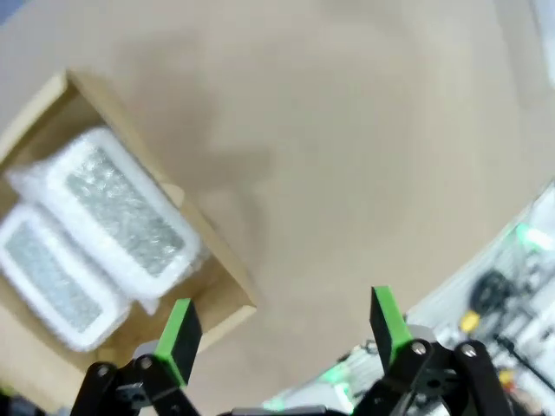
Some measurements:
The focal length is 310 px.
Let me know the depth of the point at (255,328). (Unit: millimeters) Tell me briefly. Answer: 379 mm, roughly.
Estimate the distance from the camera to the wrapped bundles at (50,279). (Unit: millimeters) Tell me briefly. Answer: 220 mm, roughly.
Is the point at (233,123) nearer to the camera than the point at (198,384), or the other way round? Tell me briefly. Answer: Should be the point at (233,123).
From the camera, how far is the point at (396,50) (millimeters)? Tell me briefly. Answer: Roughly 301 mm.
